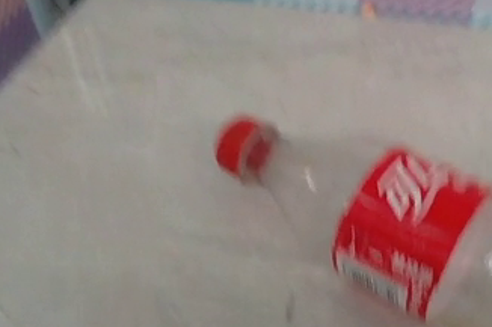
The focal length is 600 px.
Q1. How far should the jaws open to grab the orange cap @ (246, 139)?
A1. 24 millimeters

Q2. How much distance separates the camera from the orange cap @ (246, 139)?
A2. 285 millimeters

